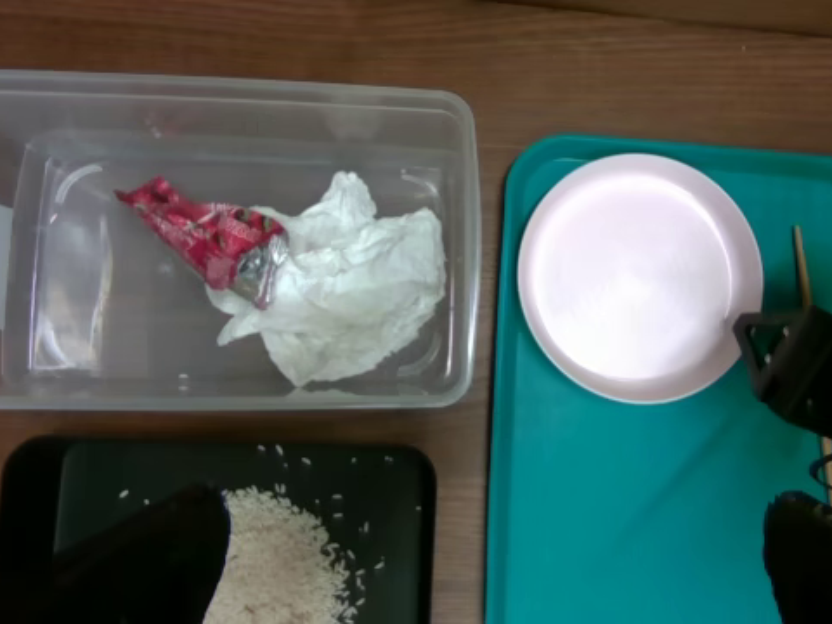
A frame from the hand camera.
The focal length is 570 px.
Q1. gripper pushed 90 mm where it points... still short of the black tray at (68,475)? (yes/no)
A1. yes

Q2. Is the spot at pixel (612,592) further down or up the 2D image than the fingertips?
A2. down

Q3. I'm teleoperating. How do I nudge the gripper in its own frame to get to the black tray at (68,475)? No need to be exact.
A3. left: 298 mm, then down: 198 mm, then forward: 225 mm

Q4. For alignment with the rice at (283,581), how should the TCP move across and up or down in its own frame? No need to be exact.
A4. left: 149 mm, then down: 264 mm

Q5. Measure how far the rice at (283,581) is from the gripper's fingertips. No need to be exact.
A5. 360 mm

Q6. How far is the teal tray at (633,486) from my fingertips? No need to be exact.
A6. 354 mm

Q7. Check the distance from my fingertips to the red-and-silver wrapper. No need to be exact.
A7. 324 mm

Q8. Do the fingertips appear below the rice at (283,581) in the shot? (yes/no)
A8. no

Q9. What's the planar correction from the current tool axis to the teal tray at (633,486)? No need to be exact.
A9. right: 100 mm, then down: 229 mm

